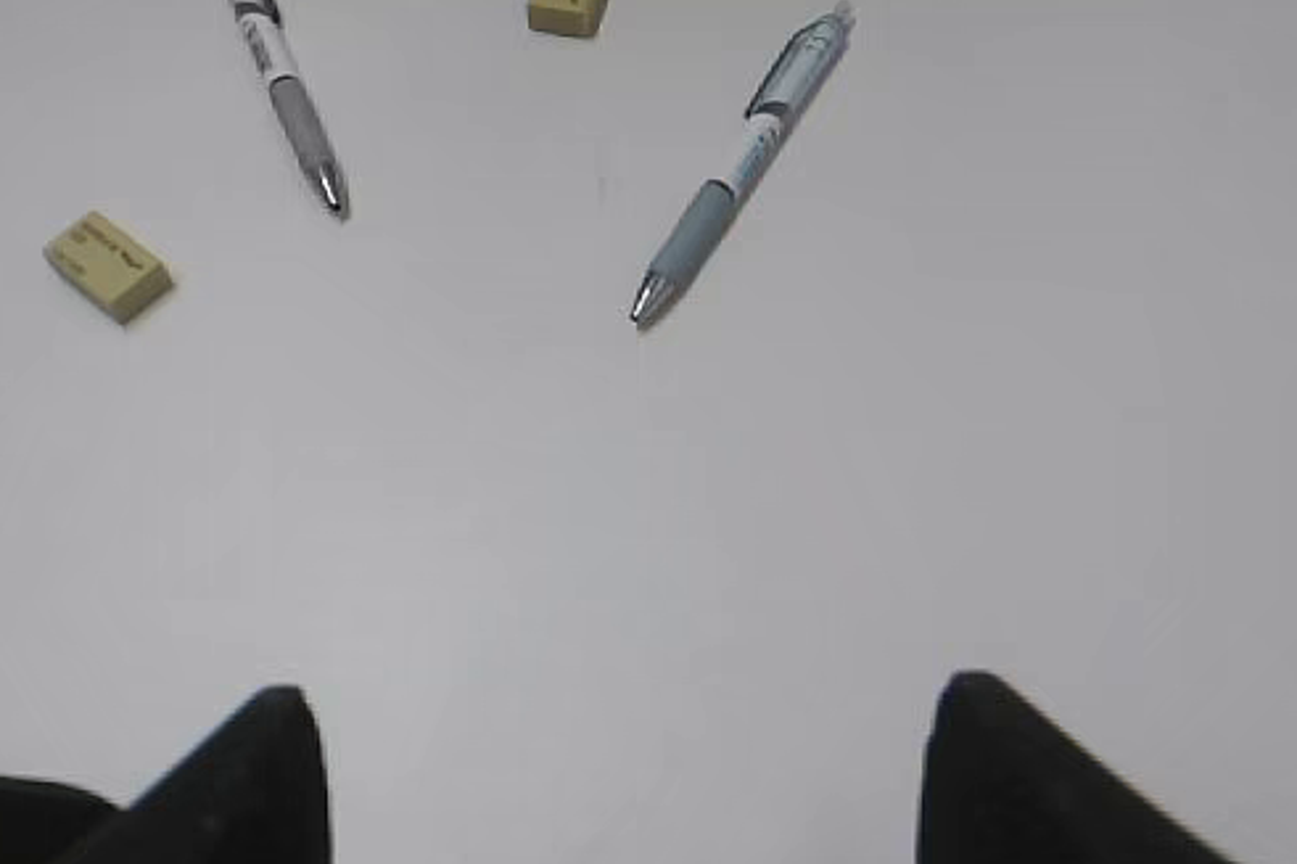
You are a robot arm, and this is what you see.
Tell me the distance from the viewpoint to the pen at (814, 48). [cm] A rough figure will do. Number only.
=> 43
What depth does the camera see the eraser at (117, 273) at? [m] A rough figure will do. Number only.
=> 0.39
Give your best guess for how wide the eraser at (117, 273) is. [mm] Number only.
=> 21
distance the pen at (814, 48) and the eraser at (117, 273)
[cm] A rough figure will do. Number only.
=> 23
